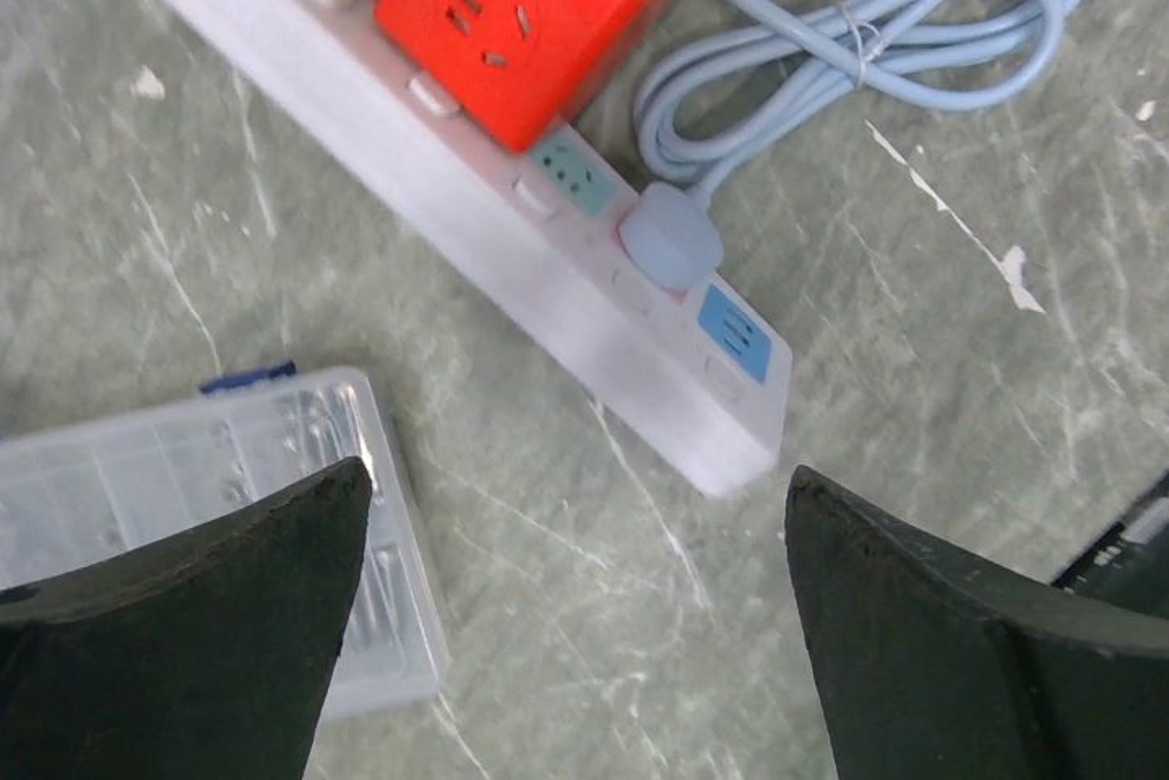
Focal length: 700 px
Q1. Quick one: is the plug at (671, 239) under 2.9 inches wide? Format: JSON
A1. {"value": true}

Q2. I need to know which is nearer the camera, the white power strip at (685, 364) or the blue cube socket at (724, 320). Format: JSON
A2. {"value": "white power strip"}

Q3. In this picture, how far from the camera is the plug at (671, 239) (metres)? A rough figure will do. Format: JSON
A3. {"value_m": 0.23}

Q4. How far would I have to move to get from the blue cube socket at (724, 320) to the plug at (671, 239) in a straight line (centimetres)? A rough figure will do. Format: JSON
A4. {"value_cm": 4}

